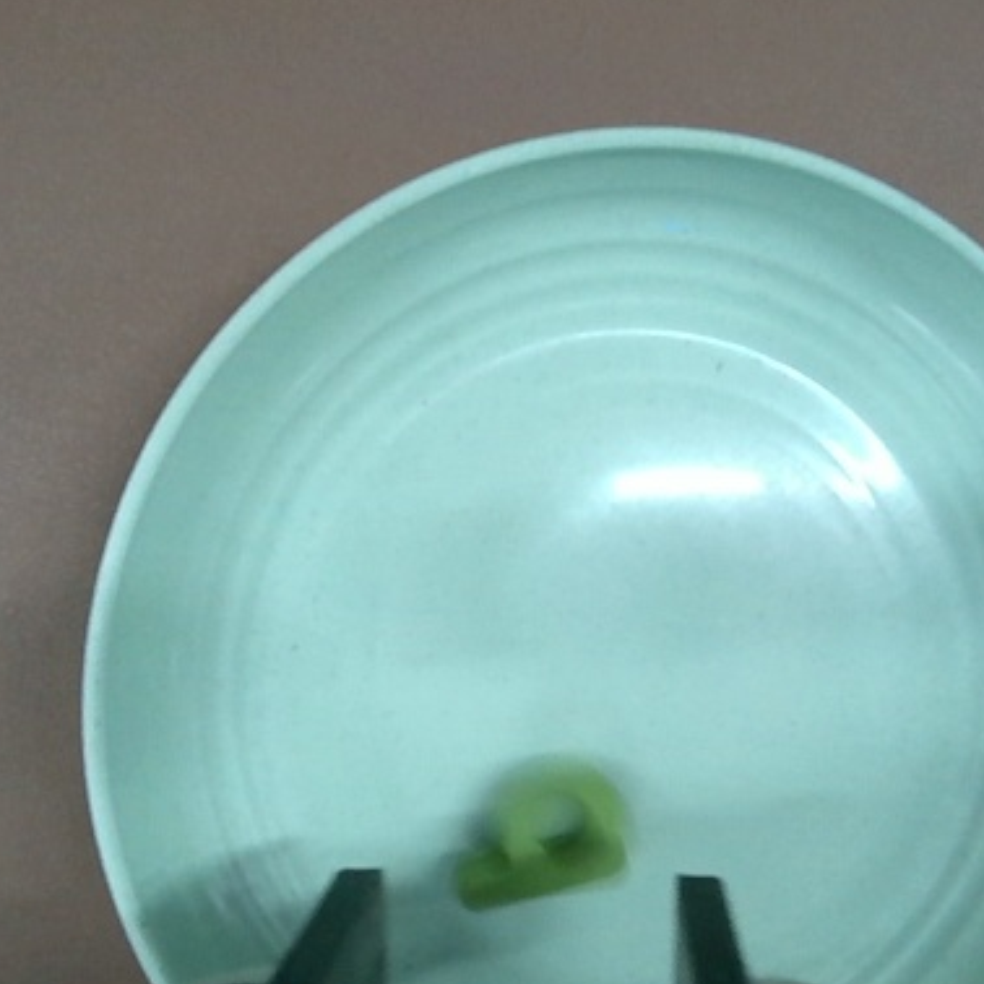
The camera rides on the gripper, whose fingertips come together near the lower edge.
Along the gripper's own axes, the green plate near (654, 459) is offset from the fingertips by 0.9 inches right, 3.2 inches up and 1.5 inches forward.
